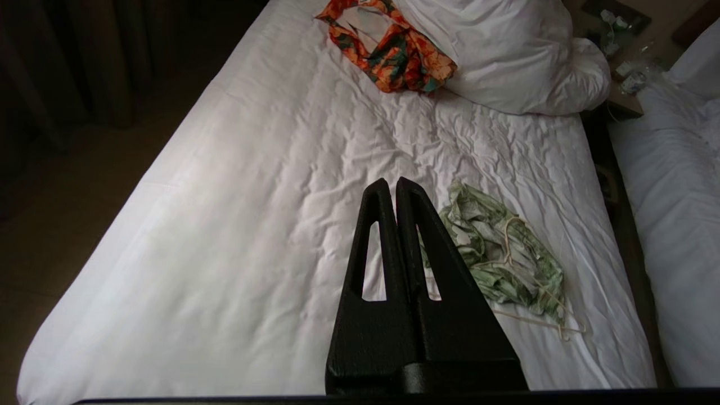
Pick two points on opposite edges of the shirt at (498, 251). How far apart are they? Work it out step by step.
True span ~ 38.5 cm
Opposite edges: (449, 193), (565, 330)
Apparent span = sqrt((565 - 449)**2 + (330 - 193)**2) = 180 px
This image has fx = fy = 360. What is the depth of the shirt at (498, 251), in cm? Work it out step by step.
Distance = focal length * true span / apparent span = 360 * 38.5 / 180 = 77.0 cm
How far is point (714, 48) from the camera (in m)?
1.690
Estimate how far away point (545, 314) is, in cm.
78.0
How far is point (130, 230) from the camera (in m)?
0.597
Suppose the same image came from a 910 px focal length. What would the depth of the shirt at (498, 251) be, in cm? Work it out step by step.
Distance = focal length * true span / apparent span = 910 * 38.5 / 180 = 194.6 cm
